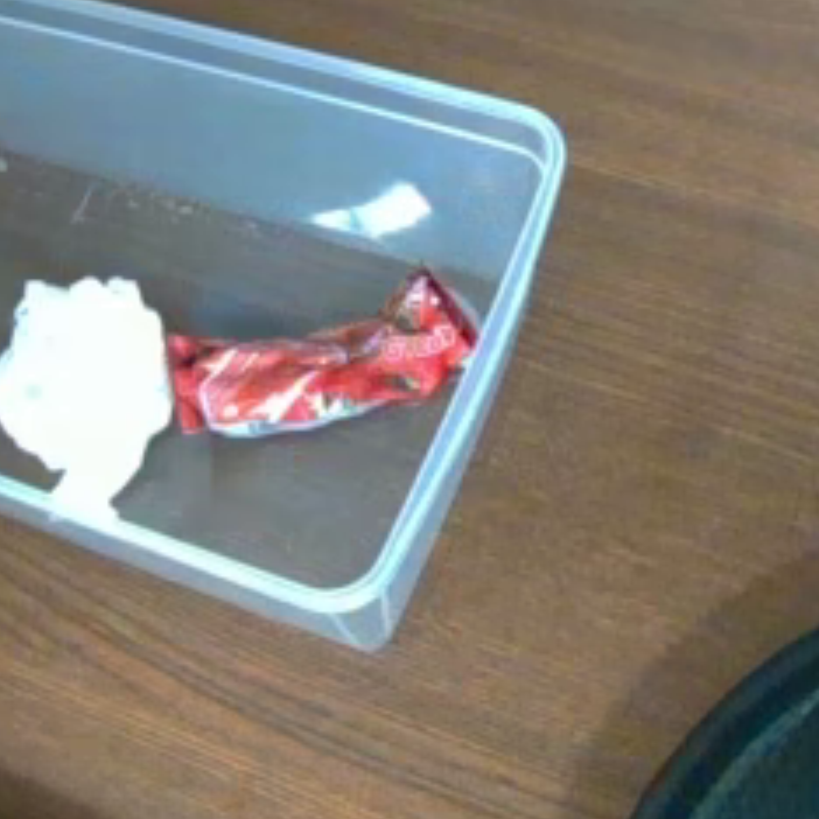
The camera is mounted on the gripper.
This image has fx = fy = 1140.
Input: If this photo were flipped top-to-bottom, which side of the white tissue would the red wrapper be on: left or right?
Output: Right.
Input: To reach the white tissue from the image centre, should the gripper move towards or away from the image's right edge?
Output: Away from.
